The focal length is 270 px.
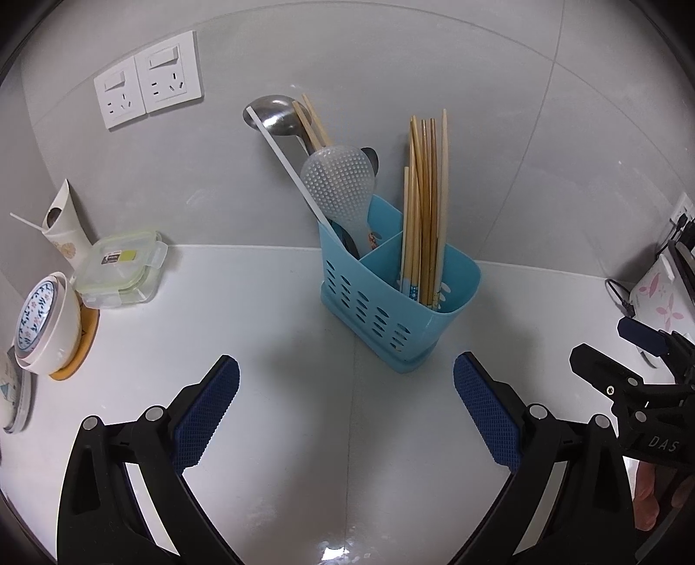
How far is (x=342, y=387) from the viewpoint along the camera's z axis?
0.940 ft

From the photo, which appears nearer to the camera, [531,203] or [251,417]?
[251,417]

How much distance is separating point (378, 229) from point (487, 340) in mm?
213

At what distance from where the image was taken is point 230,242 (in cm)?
40.5

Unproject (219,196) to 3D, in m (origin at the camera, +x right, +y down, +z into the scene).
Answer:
(-0.175, -0.125, 0.332)

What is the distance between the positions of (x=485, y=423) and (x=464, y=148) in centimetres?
29.5

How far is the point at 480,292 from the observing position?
375mm

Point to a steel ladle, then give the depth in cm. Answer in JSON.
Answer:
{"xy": [274, 114], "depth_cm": 19.2}

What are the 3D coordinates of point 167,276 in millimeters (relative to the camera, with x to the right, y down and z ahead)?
(-289, -15, 369)

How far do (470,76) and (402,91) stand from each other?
78 millimetres

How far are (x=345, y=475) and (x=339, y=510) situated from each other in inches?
1.65

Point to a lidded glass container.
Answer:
(119,270)

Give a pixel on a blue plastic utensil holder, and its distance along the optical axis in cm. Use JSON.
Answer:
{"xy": [382, 313], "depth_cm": 25.0}

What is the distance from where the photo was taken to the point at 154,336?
305mm

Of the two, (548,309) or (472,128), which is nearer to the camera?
(472,128)

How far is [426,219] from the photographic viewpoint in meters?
0.244

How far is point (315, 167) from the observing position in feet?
0.709

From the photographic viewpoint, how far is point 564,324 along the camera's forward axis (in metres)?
0.341

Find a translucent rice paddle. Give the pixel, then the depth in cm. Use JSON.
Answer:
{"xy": [340, 187], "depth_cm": 22.9}

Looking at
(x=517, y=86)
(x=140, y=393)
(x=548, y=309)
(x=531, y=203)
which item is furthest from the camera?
(x=548, y=309)

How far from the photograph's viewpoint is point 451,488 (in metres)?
0.212

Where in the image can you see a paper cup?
(65, 230)
